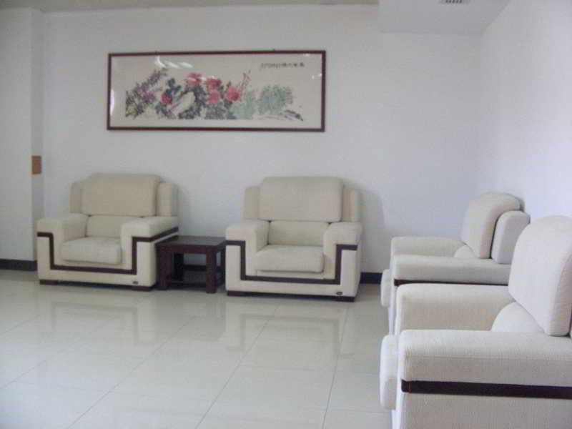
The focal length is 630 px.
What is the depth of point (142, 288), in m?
5.935
